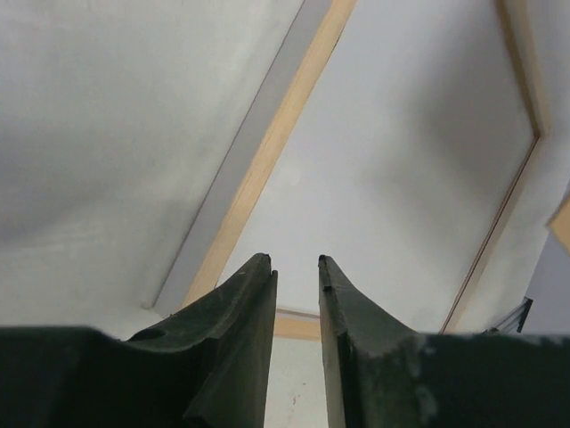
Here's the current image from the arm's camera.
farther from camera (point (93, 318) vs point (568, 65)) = point (568, 65)
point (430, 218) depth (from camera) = 0.39 metres
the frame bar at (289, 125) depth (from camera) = 0.21 metres
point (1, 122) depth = 0.14 metres
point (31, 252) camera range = 0.16 metres
